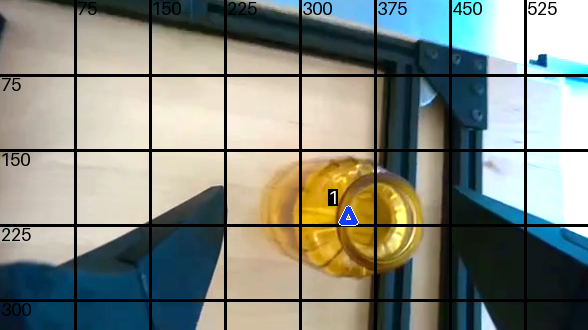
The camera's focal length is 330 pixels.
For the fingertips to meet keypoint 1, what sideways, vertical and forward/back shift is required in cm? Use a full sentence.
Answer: In the tool frame, keypoint 1 is offset from the fingertips by 0.7 cm to the right, 1.1 cm down and 1.2 cm forward.
